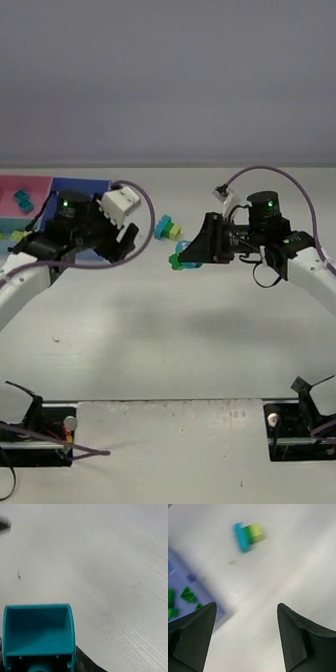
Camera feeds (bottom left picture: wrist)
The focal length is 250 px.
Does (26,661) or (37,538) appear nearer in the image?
(26,661)

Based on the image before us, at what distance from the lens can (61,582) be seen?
0.411 metres

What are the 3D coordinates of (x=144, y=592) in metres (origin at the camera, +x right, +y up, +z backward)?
(0.071, -0.006, -0.318)

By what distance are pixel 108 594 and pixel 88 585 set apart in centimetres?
3.8

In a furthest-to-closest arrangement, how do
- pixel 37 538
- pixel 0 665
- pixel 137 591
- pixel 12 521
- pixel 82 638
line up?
pixel 12 521, pixel 37 538, pixel 82 638, pixel 137 591, pixel 0 665

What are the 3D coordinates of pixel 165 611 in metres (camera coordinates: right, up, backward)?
(0.090, -0.027, -0.299)

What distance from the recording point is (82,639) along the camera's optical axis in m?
0.370

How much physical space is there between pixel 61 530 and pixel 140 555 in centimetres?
15.3

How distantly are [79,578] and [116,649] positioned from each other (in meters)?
0.120

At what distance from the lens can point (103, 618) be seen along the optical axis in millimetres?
351

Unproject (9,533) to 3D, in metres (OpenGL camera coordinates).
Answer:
(-0.157, 0.116, -0.528)

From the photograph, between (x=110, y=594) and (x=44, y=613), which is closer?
(x=44, y=613)

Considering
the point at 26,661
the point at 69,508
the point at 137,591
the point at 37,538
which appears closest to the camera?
the point at 26,661

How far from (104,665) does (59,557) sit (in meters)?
0.187

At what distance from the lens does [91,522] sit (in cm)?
38.5

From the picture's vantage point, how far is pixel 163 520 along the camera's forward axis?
0.315 metres

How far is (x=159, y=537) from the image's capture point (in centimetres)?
31.6

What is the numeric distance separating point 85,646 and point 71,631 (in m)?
0.257

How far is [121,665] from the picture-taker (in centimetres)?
32.5

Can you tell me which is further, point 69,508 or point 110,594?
point 69,508

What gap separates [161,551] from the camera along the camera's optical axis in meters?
0.312

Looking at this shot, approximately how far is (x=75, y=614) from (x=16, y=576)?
0.585 feet

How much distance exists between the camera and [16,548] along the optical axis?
1.660 ft
